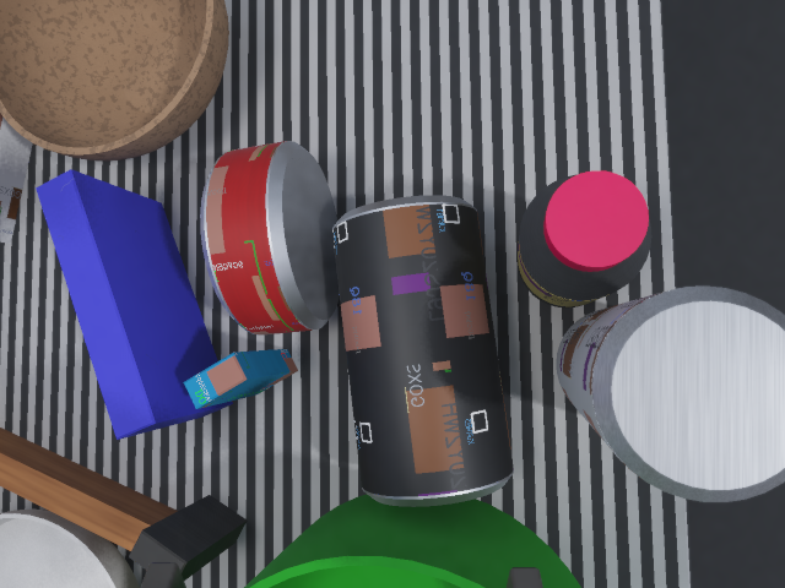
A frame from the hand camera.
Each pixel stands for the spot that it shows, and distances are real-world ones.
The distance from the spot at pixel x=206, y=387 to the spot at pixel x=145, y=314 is 5.1 centimeters.
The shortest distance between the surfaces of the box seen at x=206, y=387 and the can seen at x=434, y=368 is 3.8 centimeters.
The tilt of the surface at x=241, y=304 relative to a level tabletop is 46 deg.
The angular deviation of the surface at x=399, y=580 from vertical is 90 deg.
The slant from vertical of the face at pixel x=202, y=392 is 90 deg.
